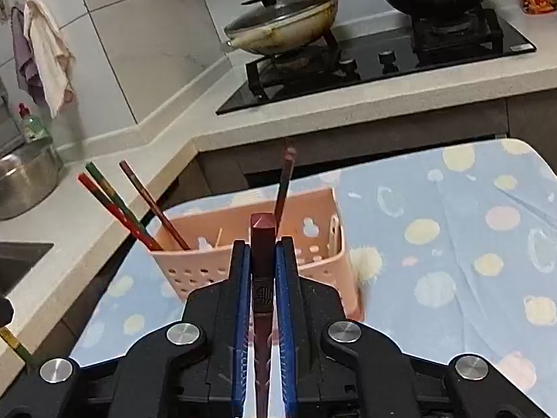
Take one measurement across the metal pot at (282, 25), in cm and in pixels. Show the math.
Actual size ≈ 22.8 cm
Edges: (243, 16), (331, 26)
Size in the image = √((331 − 243)² + (26 − 16)²) = 89 px
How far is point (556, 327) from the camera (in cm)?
29.0
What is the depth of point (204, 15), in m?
1.362
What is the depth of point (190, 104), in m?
1.176
